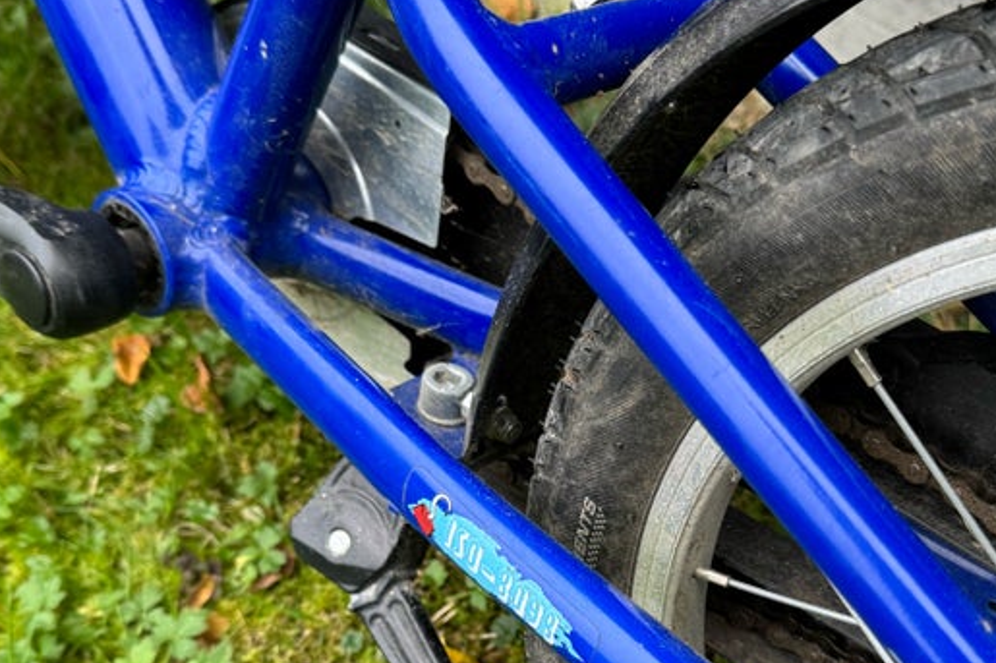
What's the real length of the frame decal sticker located at (490, 569), longest dimension, in millimetres? Tell me briefly.
Answer: I make the frame decal sticker located at (490, 569) about 52 millimetres.
